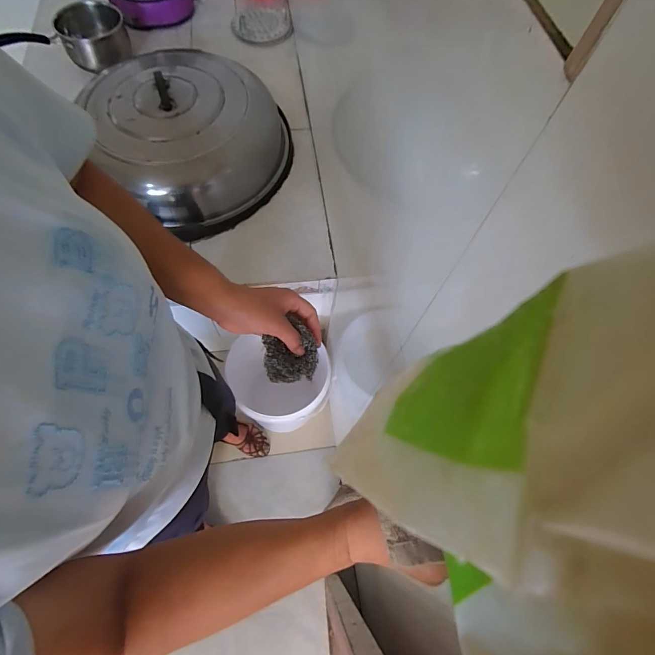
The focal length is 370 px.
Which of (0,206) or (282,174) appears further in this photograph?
(282,174)

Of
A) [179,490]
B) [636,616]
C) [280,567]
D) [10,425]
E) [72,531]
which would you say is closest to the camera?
[10,425]

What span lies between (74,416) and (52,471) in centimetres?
3.1

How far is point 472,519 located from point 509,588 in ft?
0.555

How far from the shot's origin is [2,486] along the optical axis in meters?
0.176

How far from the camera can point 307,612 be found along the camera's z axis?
3.505ft

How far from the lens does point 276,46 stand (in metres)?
1.225

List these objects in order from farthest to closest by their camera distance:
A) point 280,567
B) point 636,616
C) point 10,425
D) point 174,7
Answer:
point 174,7, point 636,616, point 280,567, point 10,425

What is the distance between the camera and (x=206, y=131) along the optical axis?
87.1cm

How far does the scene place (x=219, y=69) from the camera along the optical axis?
0.957 m

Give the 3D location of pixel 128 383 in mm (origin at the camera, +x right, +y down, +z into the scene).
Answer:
(-142, 40, 259)

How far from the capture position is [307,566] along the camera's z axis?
0.293 metres

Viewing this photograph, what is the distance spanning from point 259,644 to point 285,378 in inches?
41.41

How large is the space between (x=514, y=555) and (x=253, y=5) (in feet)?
5.971

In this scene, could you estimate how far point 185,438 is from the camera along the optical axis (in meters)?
0.374

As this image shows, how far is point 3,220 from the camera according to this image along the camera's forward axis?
0.631ft

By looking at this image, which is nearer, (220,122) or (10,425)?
(10,425)

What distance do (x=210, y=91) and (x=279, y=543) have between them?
1.025 metres

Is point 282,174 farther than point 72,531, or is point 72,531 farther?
point 282,174

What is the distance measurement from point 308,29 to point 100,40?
0.637 meters

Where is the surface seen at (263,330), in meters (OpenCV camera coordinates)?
(-0.074, 0.004, 0.423)

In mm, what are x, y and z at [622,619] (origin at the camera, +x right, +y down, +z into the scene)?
(636, 632, 796)

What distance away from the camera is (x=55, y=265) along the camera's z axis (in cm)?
21.6
